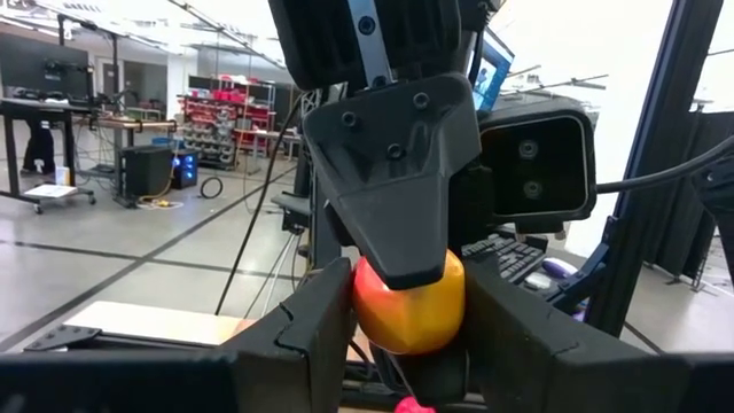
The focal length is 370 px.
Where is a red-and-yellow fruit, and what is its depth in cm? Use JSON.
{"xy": [408, 304], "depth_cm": 8.7}
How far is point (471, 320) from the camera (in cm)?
9.1
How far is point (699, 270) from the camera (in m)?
3.67
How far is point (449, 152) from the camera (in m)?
0.13
